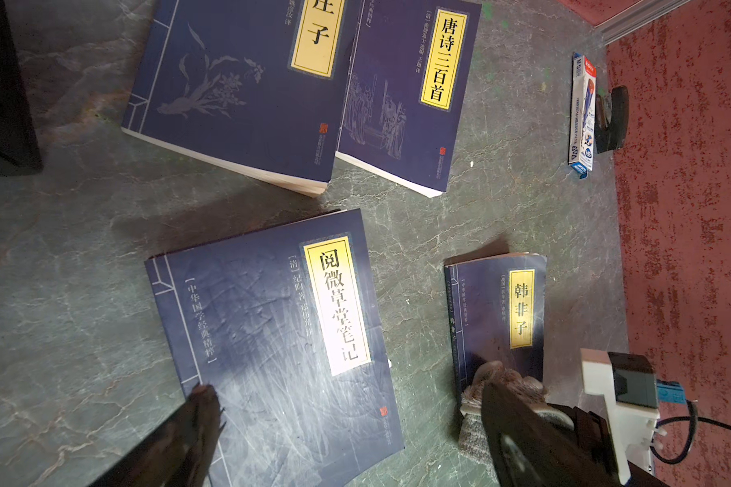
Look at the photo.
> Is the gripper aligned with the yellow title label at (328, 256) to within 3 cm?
Yep.
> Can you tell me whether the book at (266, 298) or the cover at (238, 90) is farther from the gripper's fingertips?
The cover.
